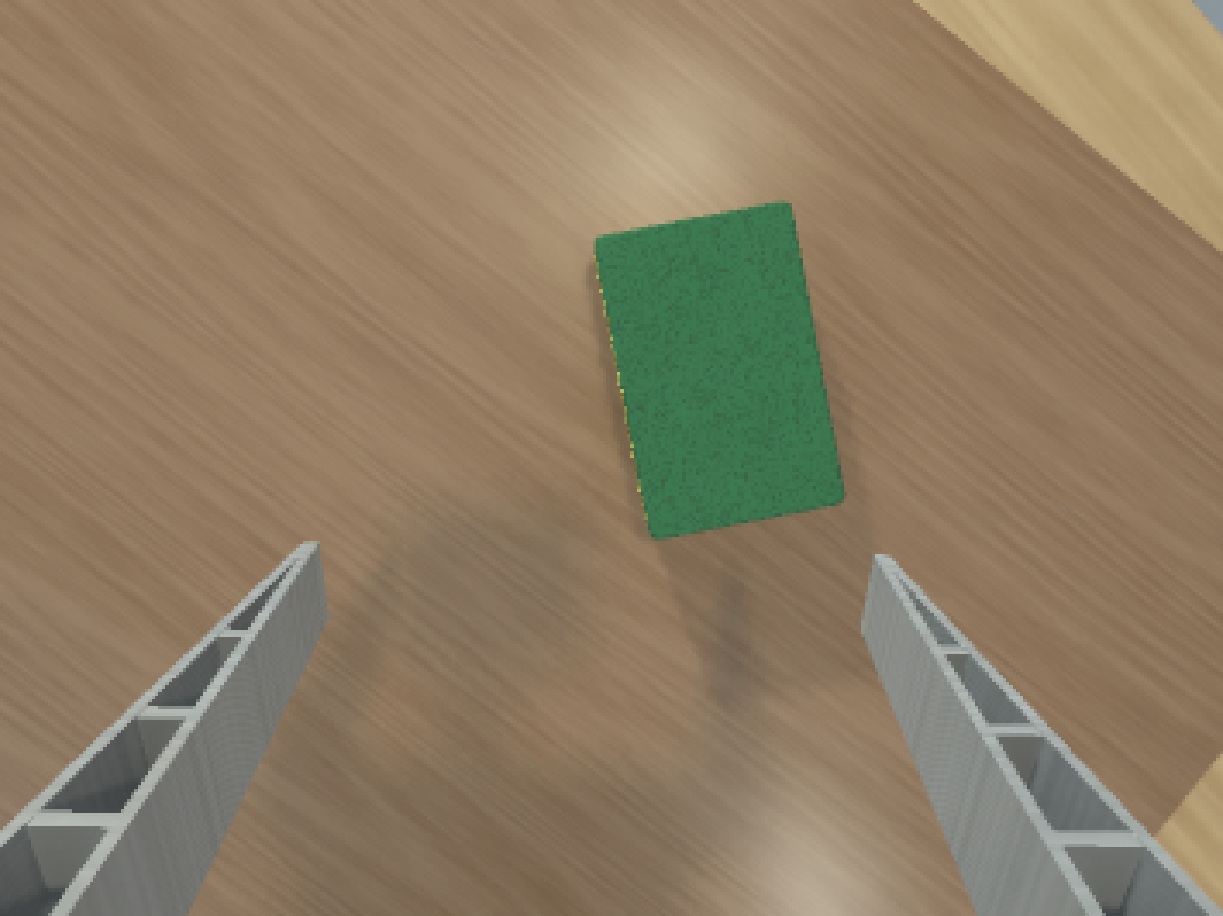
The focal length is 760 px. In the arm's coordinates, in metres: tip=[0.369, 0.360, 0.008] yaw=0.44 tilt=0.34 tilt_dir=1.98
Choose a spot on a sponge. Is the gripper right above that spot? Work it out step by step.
Sponge: at (718, 370)
Going straight down, the gripper lands at: (597, 483)
Gap right in the picture ≈ 0.032 m
Gap up in the picture ≈ 0.037 m
Picture right, in the arm's axes = (cos(yaw), sin(yaw)) = (cos(0.44), sin(0.44)) = (0.905, 0.426)
Picture up, in the arm's axes = (-sin(yaw), cos(yaw)) = (-0.426, 0.905)
Move = gap right × picture right + gap up × picture up = 0.032 × (0.905, 0.426) + 0.037 × (-0.426, 0.905) = (0.013, 0.047) m
Target = tip + move = (0.369, 0.360) + (0.013, 0.047) = (0.382, 0.407) m
Distance to move = √(0.013² + 0.047²) = 0.049 m
Lined up (within 0.02 m)? 0.049 ≥ 0.02, so no
